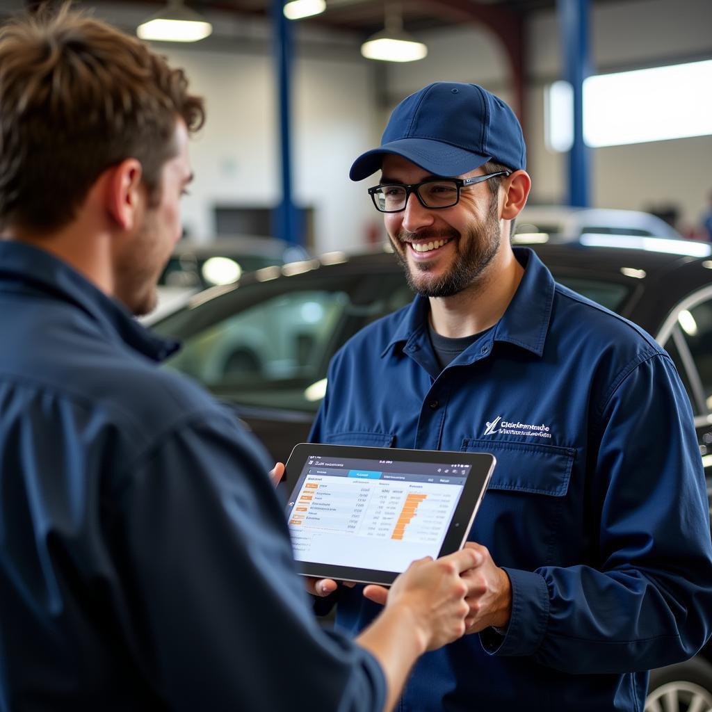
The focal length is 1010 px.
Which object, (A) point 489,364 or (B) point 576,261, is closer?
(A) point 489,364

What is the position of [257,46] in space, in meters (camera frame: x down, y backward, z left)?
(-5.97, -19.59, 1.90)

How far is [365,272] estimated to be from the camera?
11.8 ft

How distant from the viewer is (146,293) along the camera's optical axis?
121 centimetres

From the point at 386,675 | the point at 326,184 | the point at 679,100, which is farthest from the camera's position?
the point at 326,184

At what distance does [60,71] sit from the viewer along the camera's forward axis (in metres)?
1.10

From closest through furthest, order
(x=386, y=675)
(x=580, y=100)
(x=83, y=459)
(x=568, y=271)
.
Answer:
(x=83, y=459) < (x=386, y=675) < (x=568, y=271) < (x=580, y=100)

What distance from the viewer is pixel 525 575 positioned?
65.1 inches

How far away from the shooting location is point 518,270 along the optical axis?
205 centimetres

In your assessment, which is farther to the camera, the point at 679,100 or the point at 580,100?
the point at 679,100

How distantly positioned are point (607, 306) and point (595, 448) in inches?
44.2

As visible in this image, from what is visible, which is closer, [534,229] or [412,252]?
[412,252]

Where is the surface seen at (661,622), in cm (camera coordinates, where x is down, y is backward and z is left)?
(44, -169, -51)

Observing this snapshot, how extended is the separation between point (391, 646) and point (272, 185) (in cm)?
1948

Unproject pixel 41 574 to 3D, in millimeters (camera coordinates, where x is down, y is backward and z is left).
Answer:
(213, -987, 306)

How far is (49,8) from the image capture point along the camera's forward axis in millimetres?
1406

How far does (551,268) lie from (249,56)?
17.7 m

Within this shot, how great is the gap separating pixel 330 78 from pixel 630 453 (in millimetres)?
20257

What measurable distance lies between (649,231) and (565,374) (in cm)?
790

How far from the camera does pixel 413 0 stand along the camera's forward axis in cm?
1714

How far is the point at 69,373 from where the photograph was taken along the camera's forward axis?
1013mm

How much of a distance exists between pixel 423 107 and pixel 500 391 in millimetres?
605

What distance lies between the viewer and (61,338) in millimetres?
1052
